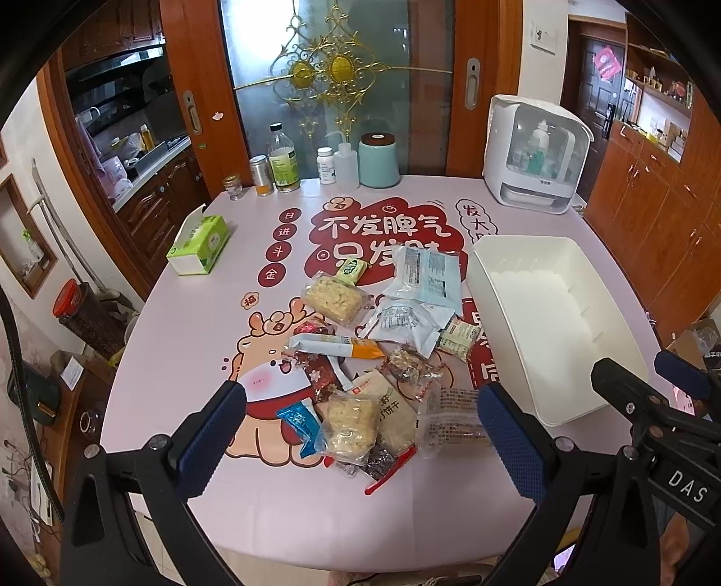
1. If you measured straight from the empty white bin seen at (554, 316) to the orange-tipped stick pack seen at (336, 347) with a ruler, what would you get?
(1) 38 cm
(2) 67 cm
1
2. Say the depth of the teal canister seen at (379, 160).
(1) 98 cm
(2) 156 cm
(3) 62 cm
3
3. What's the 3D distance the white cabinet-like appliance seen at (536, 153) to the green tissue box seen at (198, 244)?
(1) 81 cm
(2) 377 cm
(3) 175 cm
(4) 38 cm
1
